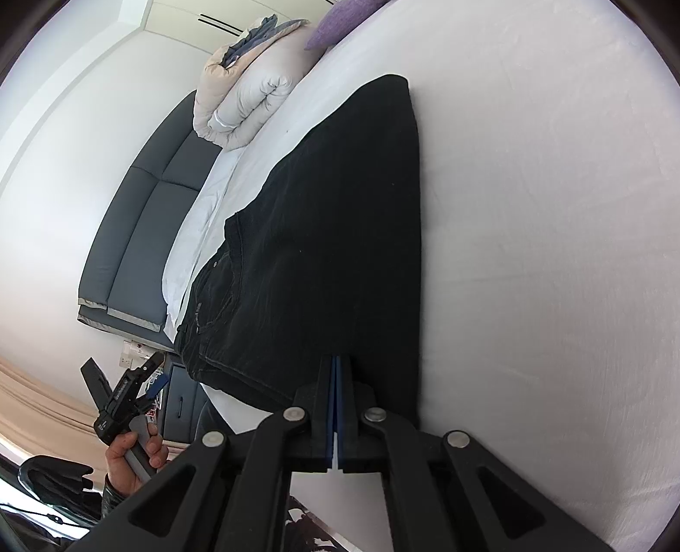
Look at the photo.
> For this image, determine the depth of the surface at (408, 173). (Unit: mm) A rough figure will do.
roughly 131 mm
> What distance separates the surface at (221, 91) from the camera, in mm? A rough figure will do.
roughly 839 mm
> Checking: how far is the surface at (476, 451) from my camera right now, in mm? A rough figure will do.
roughly 57 mm
